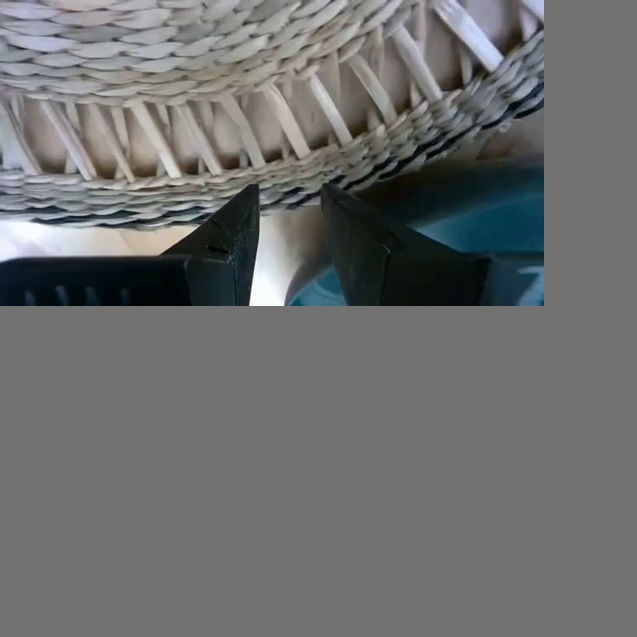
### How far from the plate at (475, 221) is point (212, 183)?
146 mm.

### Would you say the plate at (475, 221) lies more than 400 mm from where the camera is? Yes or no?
No.

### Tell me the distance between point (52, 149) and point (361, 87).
128 mm.

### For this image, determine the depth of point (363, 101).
111 mm.

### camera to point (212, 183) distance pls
126 mm.

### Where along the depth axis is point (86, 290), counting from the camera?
36 mm.

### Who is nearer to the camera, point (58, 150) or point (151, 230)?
Point (58, 150).

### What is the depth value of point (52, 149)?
114 mm.

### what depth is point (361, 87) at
106 mm.

